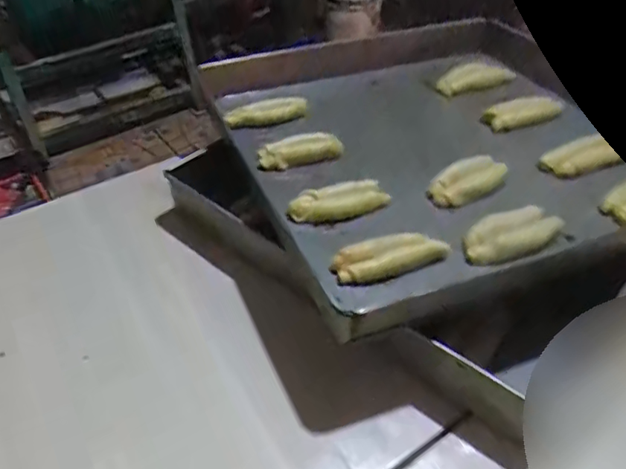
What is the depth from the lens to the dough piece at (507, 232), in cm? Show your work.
Opposite edges: (463, 246), (564, 223)
Real span across the line of sight ≈ 9.7 cm
Span in pixels = √((564 − 463)² + (246 − 223)²) = 104 px
Focal length ≈ 540 px
Distance from the camera = focal length × real span ÷ span in pixels = 540 × 9.7 ÷ 104 = 50.4 cm
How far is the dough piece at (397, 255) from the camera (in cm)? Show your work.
Opposite edges: (330, 271), (446, 242)
Real span across the line of sight ≈ 10.6 cm
Span in pixels = √((446 − 330)² + (271 − 242)²) = 120 px
Distance from the camera = focal length × real span ÷ span in pixels = 540 × 10.6 ÷ 120 = 47.7 cm
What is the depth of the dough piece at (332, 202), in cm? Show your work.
Opposite edges: (286, 213), (386, 192)
Real span across the line of sight ≈ 10.4 cm
Span in pixels = √((386 − 286)² + (213 − 192)²) = 102 px
Distance from the camera = focal length × real span ÷ span in pixels = 540 × 10.4 ÷ 102 = 55.1 cm
